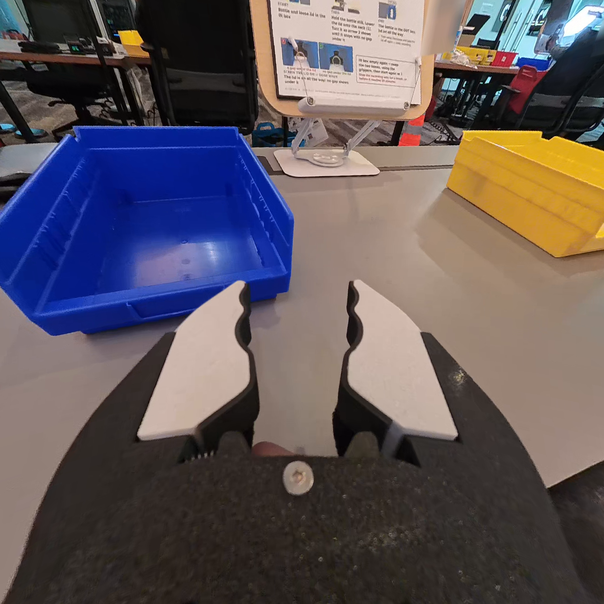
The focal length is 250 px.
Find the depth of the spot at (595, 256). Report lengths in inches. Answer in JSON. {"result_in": 16.0}
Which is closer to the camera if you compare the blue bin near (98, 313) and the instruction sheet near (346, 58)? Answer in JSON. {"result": "blue bin"}
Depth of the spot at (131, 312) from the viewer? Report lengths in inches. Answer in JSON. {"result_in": 8.4}
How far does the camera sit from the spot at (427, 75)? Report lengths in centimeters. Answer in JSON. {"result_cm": 48.7}
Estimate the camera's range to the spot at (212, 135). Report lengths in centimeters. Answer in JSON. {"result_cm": 38.3}
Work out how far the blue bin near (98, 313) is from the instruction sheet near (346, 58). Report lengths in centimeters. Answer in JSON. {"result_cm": 53.7}
